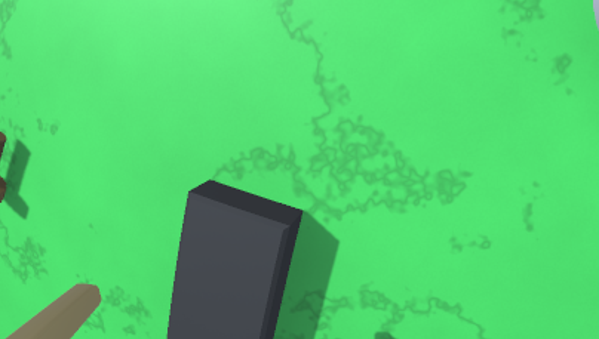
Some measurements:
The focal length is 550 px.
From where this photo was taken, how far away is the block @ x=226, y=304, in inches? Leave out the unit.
6.7
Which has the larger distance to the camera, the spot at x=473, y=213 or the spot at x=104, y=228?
spot at x=104, y=228
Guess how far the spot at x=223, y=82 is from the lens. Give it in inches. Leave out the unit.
7.0
